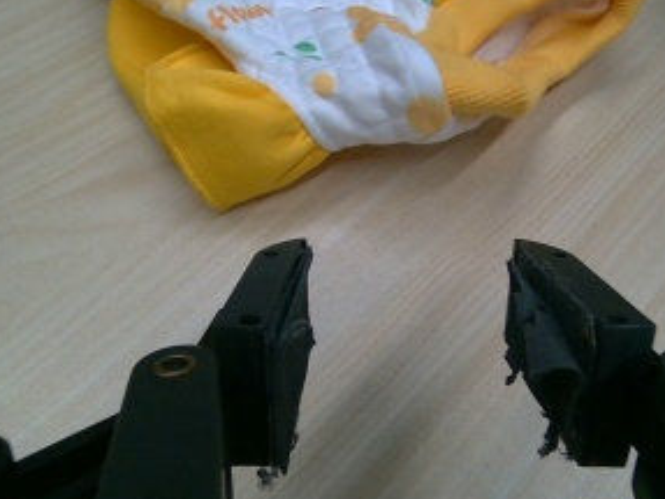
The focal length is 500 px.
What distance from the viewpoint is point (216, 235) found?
15.7cm

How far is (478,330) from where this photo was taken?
0.141 metres

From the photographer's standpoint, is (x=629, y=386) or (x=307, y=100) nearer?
(x=629, y=386)

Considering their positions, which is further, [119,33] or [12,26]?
[12,26]

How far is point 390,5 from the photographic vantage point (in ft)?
0.605

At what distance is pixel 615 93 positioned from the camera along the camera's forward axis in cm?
19.6

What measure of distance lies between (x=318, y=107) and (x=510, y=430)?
10.2 cm

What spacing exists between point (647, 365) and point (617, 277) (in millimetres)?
95

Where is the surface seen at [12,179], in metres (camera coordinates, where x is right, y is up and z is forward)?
(-0.102, 0.022, 0.168)

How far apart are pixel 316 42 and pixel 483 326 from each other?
99 mm

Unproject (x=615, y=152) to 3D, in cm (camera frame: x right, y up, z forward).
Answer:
(10.5, 3.6, 17.9)

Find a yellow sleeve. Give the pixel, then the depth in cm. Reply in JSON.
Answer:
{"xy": [223, 140], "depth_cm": 14.6}

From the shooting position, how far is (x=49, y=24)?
8.29 inches

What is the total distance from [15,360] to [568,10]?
0.220 m

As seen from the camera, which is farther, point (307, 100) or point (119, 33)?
point (119, 33)

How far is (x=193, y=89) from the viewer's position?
0.144 m

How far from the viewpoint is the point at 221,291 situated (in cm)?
14.7

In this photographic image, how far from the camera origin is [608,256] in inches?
6.09
